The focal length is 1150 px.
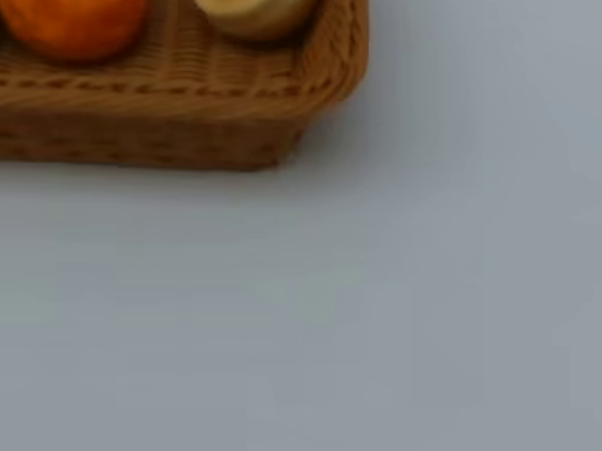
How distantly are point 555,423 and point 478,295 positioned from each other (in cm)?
7.1

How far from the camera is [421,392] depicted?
47.1 centimetres

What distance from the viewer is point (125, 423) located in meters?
0.46

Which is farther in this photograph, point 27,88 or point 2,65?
point 2,65

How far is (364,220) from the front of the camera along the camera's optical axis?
21.33 inches

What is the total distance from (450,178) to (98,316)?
184mm

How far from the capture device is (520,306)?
506 millimetres

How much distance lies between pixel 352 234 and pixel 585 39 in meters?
0.20

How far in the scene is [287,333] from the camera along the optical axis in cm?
49.2

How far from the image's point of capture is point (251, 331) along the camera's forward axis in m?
0.49

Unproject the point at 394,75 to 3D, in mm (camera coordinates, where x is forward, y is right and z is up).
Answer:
(618, 50, 80)

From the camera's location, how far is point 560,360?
486 millimetres

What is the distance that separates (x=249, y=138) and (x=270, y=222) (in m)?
0.04

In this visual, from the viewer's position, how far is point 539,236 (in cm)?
53.7

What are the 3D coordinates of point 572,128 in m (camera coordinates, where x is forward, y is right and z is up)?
(0.591, 0.136, 0.048)

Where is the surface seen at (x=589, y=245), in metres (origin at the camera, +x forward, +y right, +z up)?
(0.532, 0.131, -0.009)

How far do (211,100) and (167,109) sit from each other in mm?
19

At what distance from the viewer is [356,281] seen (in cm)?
51.4

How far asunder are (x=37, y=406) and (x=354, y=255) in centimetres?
15.8

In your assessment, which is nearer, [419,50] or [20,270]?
[20,270]
